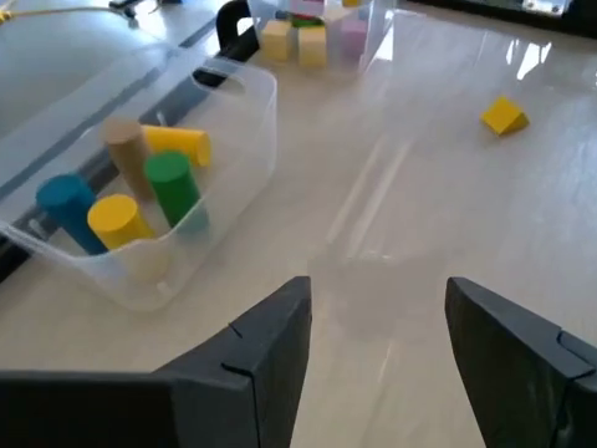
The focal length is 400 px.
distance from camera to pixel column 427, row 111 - 409 mm
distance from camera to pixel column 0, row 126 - 1853 mm
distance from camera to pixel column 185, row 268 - 295 mm
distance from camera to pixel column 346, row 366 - 255 mm
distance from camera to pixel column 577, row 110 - 396 mm
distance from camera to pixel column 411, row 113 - 408 mm
